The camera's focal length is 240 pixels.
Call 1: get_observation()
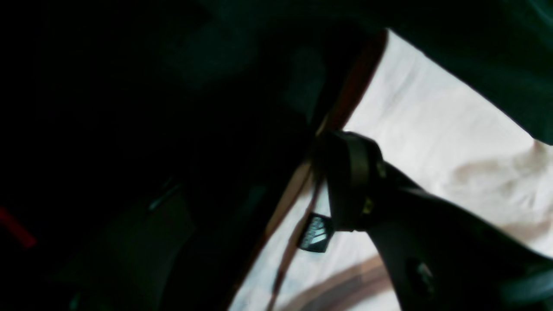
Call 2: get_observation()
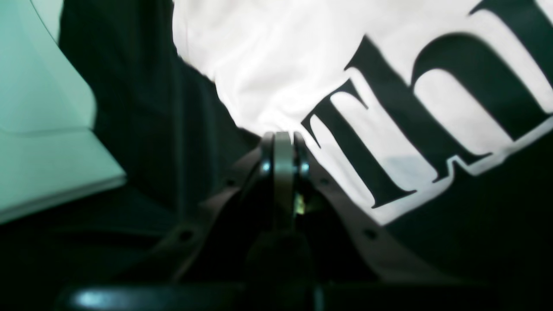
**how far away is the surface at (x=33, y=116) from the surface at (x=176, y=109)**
22.9 cm.

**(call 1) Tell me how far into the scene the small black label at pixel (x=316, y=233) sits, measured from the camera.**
9.5 cm.

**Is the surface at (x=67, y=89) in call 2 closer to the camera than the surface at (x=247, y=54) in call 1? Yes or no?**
No.

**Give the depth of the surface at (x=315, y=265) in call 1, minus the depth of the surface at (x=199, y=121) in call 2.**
-12.8 cm.

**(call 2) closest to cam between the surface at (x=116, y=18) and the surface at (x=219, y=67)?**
The surface at (x=219, y=67).

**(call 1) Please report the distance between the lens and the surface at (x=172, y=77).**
9.3 cm.

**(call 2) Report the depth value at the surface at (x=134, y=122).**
27.7 cm.

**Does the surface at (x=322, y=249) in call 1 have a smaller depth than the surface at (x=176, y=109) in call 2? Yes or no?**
Yes.

